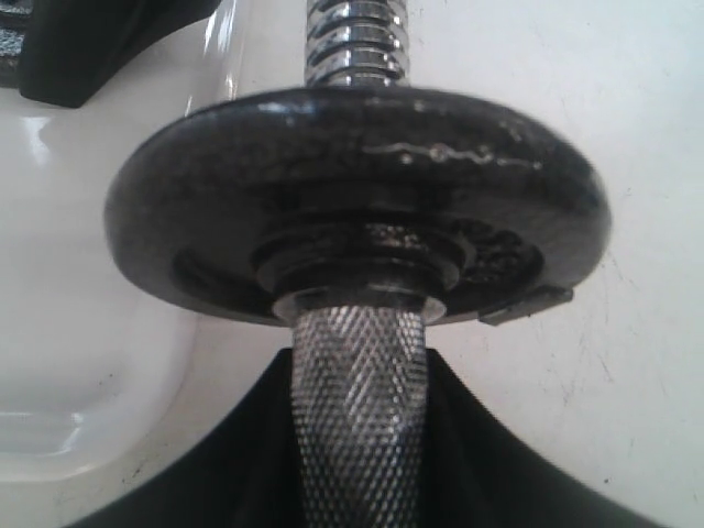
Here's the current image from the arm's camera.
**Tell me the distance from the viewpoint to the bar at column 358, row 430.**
From the viewpoint of this photo, the bar at column 358, row 430 is 78 mm away.

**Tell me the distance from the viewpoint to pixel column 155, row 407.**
From the viewpoint of this photo, pixel column 155, row 407 is 165 mm away.

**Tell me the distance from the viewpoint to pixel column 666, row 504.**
From the viewpoint of this photo, pixel column 666, row 504 is 171 mm away.

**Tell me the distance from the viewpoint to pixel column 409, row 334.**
From the viewpoint of this photo, pixel column 409, row 334 is 85 mm away.

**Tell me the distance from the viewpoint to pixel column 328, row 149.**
From the viewpoint of this photo, pixel column 328, row 149 is 60 mm away.

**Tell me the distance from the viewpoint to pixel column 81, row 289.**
From the viewpoint of this photo, pixel column 81, row 289 is 178 mm away.

